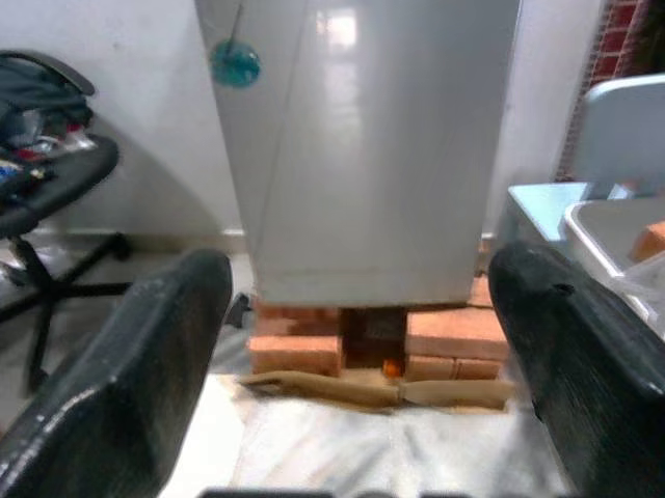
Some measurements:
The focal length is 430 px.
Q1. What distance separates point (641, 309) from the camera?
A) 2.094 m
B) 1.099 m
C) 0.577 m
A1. C)

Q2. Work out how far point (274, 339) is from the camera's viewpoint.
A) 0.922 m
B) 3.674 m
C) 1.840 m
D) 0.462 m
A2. A)

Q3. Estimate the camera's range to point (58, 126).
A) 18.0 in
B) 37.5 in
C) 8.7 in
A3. B)

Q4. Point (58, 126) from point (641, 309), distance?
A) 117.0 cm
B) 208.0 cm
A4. A)

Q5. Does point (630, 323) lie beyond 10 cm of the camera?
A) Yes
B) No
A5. B)

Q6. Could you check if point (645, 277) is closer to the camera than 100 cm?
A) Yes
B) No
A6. A)

